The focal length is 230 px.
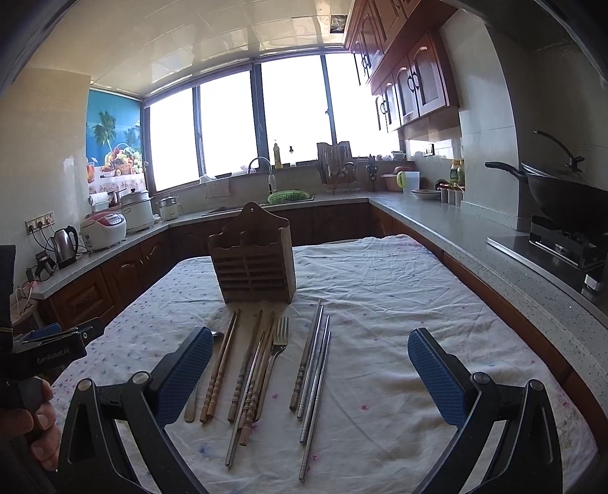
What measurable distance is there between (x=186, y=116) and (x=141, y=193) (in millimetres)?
1092

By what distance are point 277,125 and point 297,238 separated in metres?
1.19

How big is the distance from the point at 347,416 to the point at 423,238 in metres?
0.60

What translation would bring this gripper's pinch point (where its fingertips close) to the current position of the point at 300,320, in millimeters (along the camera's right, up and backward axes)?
(-15, -61, -241)

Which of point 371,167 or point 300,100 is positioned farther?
point 300,100

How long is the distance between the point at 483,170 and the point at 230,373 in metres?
0.97

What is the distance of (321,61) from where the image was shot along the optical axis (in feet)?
5.37

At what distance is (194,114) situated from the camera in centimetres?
182.7

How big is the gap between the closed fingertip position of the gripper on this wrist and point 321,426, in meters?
0.14

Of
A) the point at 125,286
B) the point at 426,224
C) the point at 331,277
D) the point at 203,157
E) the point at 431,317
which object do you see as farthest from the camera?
the point at 203,157

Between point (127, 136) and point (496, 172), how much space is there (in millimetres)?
2842

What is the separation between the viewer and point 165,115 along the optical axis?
1.81 meters

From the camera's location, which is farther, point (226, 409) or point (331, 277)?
point (331, 277)

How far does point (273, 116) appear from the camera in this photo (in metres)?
1.87

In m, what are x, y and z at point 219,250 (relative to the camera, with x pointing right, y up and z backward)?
(-0.164, 0.018, -0.411)

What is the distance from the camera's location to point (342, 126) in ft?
6.18

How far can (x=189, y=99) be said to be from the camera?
176.7cm

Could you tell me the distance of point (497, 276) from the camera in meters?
0.30

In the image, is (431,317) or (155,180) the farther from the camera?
(155,180)

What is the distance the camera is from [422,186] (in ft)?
5.53

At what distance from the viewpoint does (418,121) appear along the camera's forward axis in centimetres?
105.4

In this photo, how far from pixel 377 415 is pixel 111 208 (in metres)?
2.11

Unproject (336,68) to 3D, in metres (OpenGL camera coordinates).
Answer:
(0.260, 1.837, -1.665)

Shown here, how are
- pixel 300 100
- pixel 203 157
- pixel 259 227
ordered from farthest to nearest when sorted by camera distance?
1. pixel 203 157
2. pixel 300 100
3. pixel 259 227

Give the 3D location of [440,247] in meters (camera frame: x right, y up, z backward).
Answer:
(0.335, 0.032, -0.530)

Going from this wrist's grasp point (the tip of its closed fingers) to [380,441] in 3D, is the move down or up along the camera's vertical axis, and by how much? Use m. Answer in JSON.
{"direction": "down", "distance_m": 0.131}

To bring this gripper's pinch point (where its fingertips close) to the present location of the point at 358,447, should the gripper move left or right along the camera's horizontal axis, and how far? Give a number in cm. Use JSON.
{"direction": "right", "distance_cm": 4.4}
